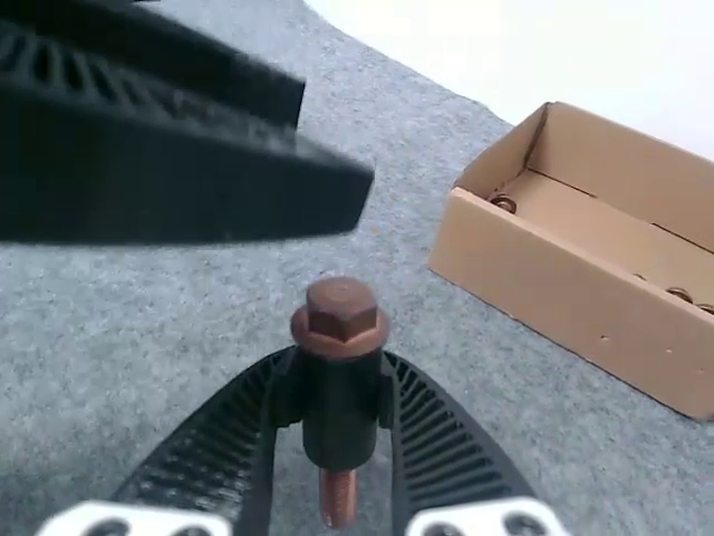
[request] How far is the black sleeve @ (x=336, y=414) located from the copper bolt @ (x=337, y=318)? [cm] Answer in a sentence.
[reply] The distance from the black sleeve @ (x=336, y=414) to the copper bolt @ (x=337, y=318) is 2.7 cm.
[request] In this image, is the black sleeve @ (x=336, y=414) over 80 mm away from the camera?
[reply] yep
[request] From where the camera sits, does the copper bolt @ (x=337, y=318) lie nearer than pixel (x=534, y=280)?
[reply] yep
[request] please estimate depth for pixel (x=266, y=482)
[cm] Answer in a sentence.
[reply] Seen from the camera, pixel (x=266, y=482) lies at a depth of 9.2 cm.
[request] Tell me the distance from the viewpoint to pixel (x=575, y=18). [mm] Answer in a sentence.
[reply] Along the camera's viewing axis, pixel (x=575, y=18) is 449 mm out.
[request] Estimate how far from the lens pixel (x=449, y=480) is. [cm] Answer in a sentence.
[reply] Pixel (x=449, y=480) appears at a camera distance of 8.6 cm.
